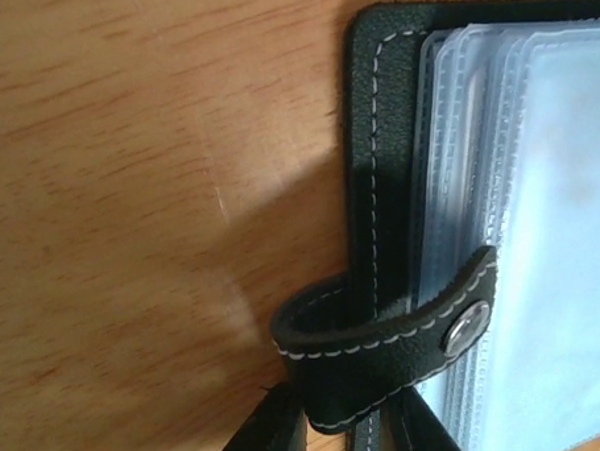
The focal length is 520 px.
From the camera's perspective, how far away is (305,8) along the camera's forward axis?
68mm

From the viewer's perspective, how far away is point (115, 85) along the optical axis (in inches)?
2.52

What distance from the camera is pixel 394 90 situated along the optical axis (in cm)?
7.2

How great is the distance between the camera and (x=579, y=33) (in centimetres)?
6.8

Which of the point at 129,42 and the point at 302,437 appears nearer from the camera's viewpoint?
the point at 129,42

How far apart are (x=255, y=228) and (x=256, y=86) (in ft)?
0.069

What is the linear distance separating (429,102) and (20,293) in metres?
0.061

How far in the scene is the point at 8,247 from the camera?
6.7 centimetres

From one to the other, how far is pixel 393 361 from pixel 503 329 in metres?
0.026

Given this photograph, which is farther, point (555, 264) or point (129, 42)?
point (555, 264)

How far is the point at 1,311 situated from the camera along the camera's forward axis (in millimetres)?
70

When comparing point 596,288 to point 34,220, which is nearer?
point 34,220

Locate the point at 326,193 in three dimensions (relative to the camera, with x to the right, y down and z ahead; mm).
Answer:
(4, -5, 81)

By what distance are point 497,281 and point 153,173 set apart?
5.5cm

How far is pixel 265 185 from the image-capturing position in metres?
0.077

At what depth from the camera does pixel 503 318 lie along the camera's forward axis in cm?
8.6

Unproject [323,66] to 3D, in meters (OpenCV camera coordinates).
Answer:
(0.003, -0.022, 0.072)

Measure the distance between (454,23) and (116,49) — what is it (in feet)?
0.147

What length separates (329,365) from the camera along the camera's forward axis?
73mm

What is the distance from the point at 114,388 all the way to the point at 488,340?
0.062m

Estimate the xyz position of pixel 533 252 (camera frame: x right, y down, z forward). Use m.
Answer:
(0.038, 0.004, 0.081)
